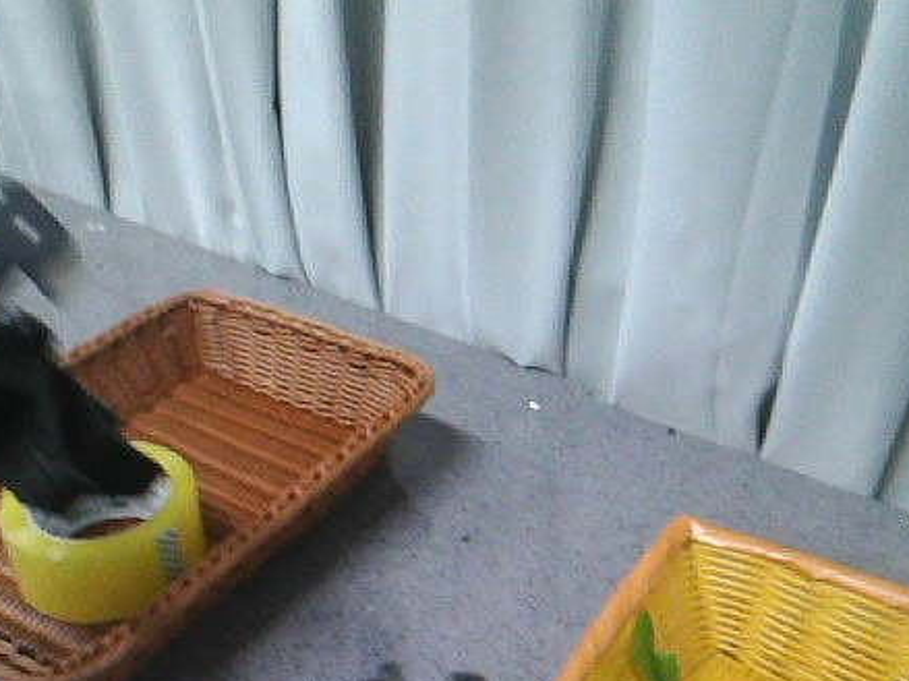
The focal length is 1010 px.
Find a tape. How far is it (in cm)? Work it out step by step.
Pixel: (81, 578)
Edge pixels: (16, 573), (198, 505)
Apparent size = sqrt((198 - 16)^2 + (573 - 505)^2) = 194 px
Physical size: about 10.4 cm
Depth = focal length * physical size / apparent size = 1010 * 10.4 / 194 = 54.1 cm
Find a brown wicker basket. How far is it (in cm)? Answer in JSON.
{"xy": [280, 402], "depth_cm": 74.0}
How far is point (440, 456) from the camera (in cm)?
70.8
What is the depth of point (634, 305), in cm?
68.6
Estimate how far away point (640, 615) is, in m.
0.51
